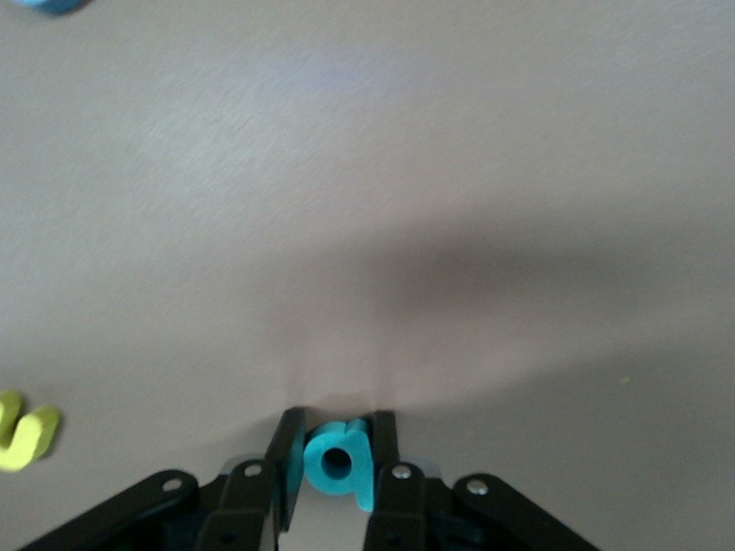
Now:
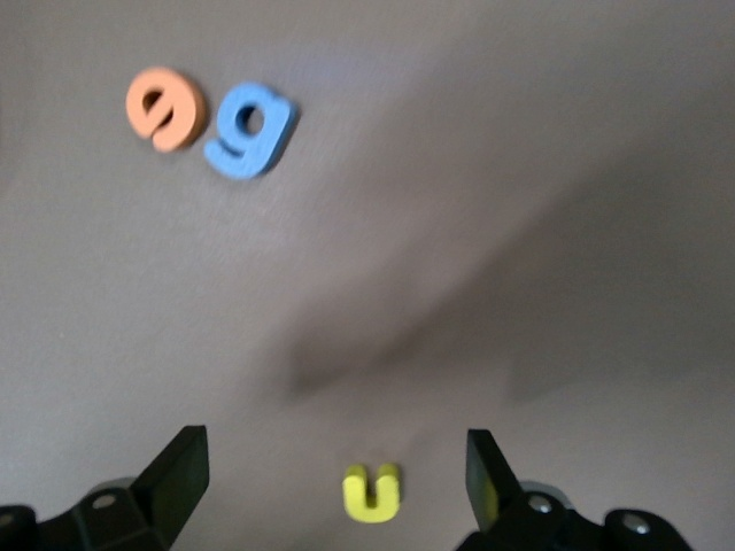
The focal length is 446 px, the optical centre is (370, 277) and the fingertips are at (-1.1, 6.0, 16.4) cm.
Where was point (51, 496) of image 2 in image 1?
out of view
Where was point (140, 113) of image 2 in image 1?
out of view
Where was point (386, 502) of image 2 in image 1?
[20, 446]
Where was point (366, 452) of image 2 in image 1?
[33, 384]
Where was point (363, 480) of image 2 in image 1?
[10, 412]
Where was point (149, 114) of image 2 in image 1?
out of view
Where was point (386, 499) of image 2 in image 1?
[21, 443]
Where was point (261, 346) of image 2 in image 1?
out of view
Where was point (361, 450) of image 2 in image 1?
[28, 379]
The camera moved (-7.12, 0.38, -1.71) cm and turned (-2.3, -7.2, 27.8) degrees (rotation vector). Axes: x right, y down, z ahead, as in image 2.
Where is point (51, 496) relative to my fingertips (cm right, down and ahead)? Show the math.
In image 1: out of view, so can't triangulate
Depth by eye ≈ 21.1 cm
Right of the camera ≈ -15.3 cm
Down from the camera ≈ 10.5 cm
From the fingertips = (right, down, depth) - fingertips = (-15.3, 10.5, 21.1) - (-1.1, 6.0, 16.4) = (-14.2, 4.5, 4.7) cm
Between the fingers? no
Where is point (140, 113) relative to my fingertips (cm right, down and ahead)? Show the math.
In image 1: out of view, so can't triangulate
Depth by eye ≈ 15.8 cm
Right of the camera = (x - centre x) × depth / focal length = (140 - 370) × 15.8 / 446 = -8.1 cm
Down from the camera = (y - centre y) × depth / focal length = (113 - 277) × 15.8 / 446 = -5.8 cm
From the fingertips = (right, down, depth) - fingertips = (-8.1, -5.8, 15.8) - (-1.1, 6.0, 16.4) = (-7.0, -11.8, -0.6) cm
Between the fingers? no
